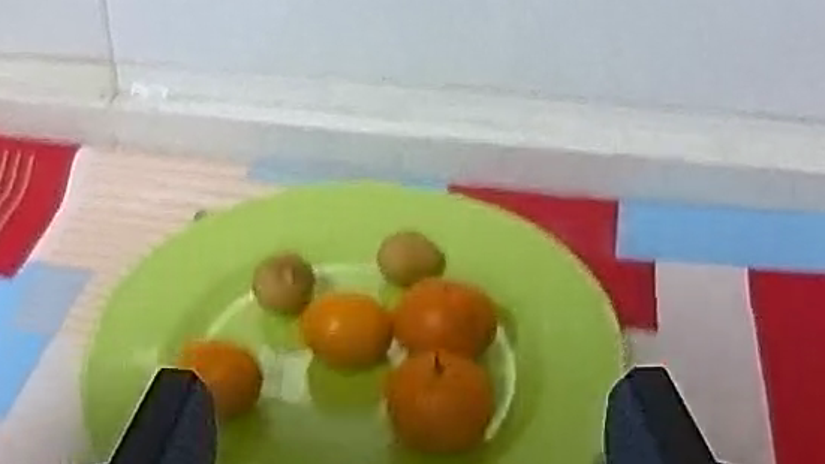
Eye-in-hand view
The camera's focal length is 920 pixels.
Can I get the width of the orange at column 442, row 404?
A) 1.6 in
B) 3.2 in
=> A
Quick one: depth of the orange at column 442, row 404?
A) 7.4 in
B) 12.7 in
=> B
